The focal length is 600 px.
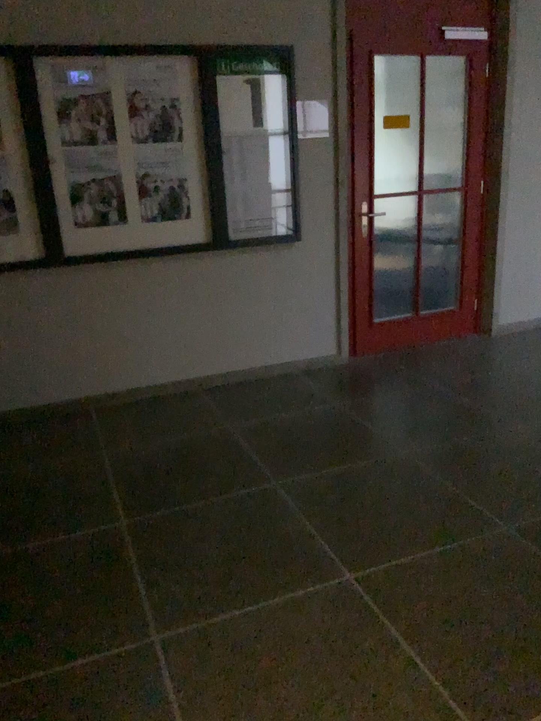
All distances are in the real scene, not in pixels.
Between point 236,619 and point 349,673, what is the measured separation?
0.40m

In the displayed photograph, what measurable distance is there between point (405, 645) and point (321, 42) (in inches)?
130

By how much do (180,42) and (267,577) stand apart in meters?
2.84

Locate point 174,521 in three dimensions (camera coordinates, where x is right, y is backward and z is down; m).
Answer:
(-0.38, -2.45, 0.69)

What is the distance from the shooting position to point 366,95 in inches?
153

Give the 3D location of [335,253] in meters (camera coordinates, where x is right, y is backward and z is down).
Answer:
(0.44, -4.02, -0.66)

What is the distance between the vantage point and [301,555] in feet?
7.24

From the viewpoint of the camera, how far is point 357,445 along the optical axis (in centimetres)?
302

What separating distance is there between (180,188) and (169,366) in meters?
1.09

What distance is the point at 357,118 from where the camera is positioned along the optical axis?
3.90 m

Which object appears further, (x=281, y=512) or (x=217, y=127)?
(x=217, y=127)

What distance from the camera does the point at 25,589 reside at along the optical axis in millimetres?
2088

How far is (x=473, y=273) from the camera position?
4.50 metres

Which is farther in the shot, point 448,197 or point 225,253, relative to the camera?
point 448,197

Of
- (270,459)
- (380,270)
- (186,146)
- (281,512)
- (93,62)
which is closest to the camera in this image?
(281,512)

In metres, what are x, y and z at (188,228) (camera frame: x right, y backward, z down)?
(-0.49, -3.66, -0.76)

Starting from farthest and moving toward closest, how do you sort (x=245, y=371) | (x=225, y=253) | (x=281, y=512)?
1. (x=245, y=371)
2. (x=225, y=253)
3. (x=281, y=512)

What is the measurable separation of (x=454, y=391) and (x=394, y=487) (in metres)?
1.19

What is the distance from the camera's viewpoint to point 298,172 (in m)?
3.81

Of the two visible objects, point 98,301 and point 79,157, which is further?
point 98,301

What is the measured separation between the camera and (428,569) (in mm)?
2096

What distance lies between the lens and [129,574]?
2131mm

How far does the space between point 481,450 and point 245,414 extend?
1.30 meters
